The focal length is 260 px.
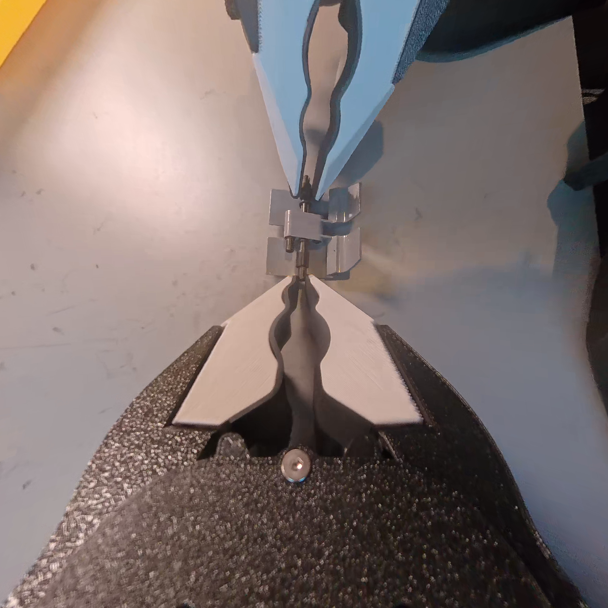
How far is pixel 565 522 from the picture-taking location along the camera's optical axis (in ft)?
0.42

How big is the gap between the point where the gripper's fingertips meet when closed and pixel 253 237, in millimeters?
44

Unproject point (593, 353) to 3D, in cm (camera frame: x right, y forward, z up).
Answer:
(15.9, 14.0, -2.7)

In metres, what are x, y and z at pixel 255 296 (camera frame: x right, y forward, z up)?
(-0.030, 0.156, 0.005)

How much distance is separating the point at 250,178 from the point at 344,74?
3.07 inches

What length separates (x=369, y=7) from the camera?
0.326 feet

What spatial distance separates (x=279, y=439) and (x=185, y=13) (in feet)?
1.03

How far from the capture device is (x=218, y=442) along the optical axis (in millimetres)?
61

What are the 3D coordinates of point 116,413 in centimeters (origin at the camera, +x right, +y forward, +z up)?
(-10.8, 14.7, -6.3)

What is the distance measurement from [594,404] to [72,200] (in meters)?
0.34

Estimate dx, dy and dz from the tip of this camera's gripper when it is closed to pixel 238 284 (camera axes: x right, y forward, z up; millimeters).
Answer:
(-40, 5, -3)

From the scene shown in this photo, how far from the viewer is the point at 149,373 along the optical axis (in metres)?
0.15

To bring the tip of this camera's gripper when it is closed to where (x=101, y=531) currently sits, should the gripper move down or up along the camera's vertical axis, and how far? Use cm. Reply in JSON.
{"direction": "down", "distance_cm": 5.4}

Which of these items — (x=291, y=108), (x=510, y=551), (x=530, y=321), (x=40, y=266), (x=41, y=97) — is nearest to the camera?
(x=510, y=551)

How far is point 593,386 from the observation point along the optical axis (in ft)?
0.45

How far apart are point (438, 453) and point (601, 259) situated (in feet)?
0.59

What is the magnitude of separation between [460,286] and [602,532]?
137mm

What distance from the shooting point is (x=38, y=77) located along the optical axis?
0.635ft

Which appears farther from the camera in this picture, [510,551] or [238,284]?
[238,284]

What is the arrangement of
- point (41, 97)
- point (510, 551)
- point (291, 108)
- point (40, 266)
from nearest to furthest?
point (510, 551), point (291, 108), point (40, 266), point (41, 97)

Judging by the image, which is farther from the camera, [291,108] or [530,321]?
[530,321]

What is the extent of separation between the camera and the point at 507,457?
134mm

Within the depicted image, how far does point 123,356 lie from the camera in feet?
0.50

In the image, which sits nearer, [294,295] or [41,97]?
[294,295]

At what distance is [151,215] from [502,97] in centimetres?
24.7

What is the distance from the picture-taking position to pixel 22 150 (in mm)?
183

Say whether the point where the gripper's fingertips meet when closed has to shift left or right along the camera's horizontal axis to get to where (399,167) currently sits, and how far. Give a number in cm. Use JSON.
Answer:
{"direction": "right", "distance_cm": 6.2}
